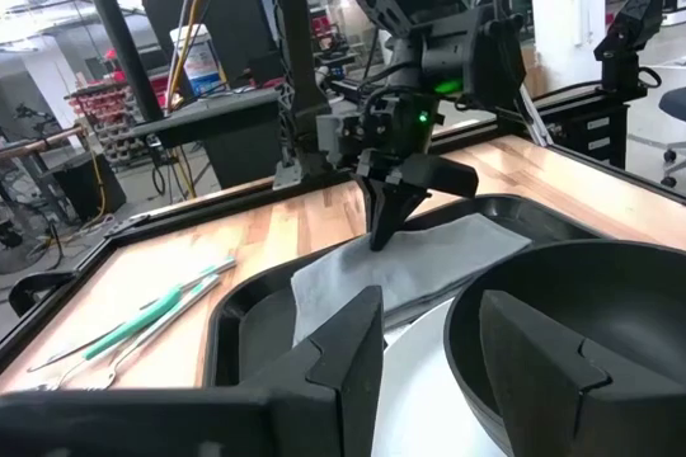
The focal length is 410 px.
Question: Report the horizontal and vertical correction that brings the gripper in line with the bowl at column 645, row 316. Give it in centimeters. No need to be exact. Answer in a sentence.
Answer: Depth aside, aligning with the bowl at column 645, row 316 needs a move of 14 centimetres right and 7 centimetres down.

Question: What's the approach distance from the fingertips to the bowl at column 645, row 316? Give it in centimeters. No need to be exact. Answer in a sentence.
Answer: Ignoring sideways offset, the bowl at column 645, row 316 is ahead of the fingertips along the approach axis by 11 centimetres.

